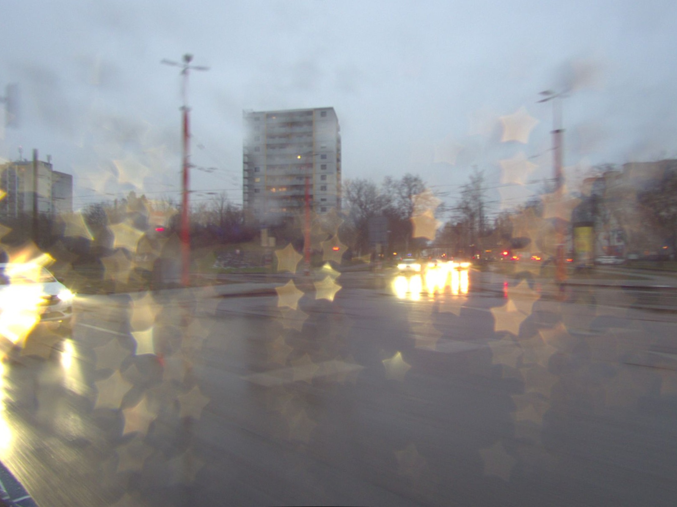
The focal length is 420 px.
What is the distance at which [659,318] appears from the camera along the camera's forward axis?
9.84 m

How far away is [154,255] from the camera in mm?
75116

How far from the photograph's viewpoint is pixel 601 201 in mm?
60608

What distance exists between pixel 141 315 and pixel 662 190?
56.6 meters

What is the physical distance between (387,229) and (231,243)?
3555cm

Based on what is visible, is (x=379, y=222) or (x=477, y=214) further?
(x=477, y=214)

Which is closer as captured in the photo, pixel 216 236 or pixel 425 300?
pixel 425 300

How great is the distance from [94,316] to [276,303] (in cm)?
531

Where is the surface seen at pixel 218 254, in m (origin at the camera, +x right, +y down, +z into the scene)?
(-20.37, 0.24, 70.51)

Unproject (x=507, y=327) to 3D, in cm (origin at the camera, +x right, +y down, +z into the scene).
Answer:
(333, 143, 852)

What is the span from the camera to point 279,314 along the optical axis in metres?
11.2

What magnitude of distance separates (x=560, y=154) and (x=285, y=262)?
45.9 metres

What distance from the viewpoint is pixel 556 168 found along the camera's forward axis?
29.1 meters

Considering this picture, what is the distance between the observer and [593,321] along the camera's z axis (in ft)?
30.1

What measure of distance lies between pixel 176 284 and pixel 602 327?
23620 mm

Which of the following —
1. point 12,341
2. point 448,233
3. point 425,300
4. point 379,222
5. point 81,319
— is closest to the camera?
point 12,341

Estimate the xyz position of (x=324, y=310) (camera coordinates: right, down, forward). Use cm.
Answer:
(-41, 156, 1188)

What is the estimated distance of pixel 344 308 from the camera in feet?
41.1

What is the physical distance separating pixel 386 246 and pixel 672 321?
40247 millimetres

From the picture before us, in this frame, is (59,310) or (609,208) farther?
(609,208)

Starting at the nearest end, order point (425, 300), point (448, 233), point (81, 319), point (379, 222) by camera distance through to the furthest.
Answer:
point (81, 319)
point (425, 300)
point (379, 222)
point (448, 233)

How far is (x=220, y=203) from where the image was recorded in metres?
72.6

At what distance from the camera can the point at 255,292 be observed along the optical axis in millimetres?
20511
